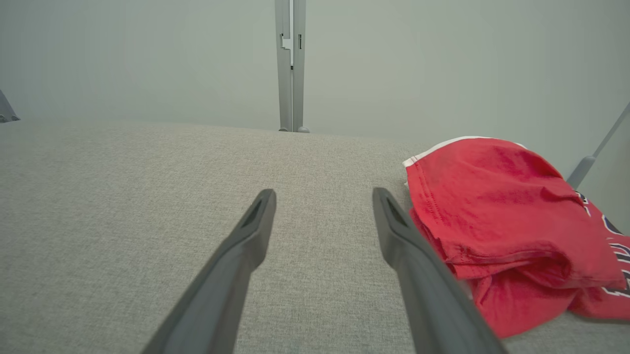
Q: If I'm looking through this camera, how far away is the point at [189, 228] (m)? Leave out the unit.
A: 0.234
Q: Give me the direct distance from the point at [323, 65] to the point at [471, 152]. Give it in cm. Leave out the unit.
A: 54.8
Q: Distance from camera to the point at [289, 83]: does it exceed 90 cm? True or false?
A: False.
